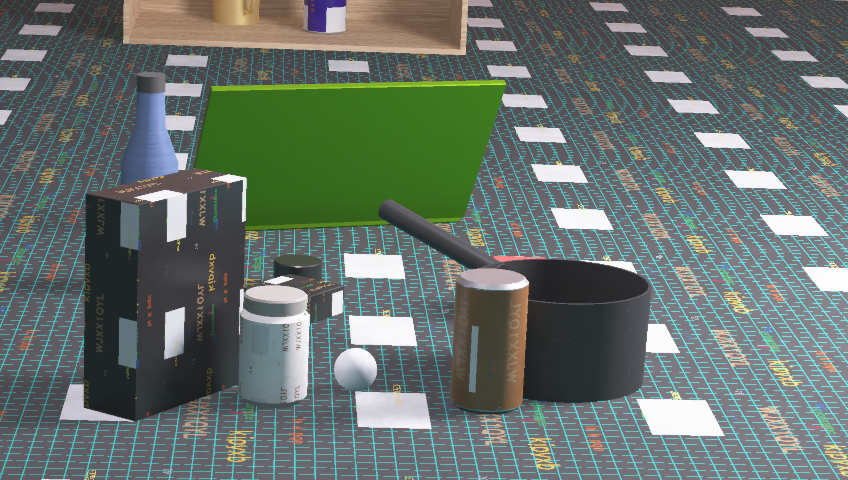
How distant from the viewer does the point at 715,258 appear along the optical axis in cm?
284.3

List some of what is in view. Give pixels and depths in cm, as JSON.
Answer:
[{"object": "can", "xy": [489, 341], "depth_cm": 220.8}, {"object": "box", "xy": [163, 291], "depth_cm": 216.7}]

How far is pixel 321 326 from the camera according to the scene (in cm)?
249.0

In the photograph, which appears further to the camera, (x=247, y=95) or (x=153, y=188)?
(x=247, y=95)

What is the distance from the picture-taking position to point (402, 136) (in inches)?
111.49

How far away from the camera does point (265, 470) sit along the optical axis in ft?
6.738

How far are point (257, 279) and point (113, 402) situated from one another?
0.505m

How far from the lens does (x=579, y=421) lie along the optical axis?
87.44 inches

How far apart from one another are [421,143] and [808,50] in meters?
1.696

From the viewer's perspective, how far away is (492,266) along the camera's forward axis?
7.808ft

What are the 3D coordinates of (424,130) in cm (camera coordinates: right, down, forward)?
(0.1, -12.6, 283.5)

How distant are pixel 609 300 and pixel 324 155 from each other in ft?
1.757

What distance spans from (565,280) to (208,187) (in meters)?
0.406

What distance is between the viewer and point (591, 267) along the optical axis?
2405 mm

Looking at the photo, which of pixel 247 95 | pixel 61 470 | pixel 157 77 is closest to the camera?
pixel 61 470

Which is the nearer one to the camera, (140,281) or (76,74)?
(140,281)

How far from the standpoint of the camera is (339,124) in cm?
279.0

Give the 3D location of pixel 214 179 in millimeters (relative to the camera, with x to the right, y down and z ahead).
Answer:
(-190, -55, 2228)
